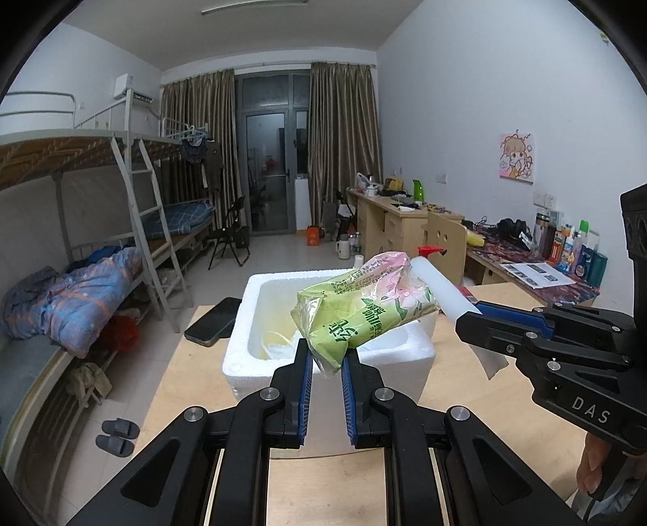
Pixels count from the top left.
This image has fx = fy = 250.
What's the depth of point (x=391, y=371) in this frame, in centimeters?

I'd estimate 18.2 cm.

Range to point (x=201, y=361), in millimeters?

I'd say 386 mm.

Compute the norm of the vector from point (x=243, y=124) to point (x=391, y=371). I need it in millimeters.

Estimated: 3935 mm.

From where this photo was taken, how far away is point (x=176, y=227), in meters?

Roughly 2.499 m from the viewpoint.

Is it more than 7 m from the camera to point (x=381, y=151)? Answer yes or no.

no

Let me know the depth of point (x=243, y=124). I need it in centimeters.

About 302.6 cm from the camera.

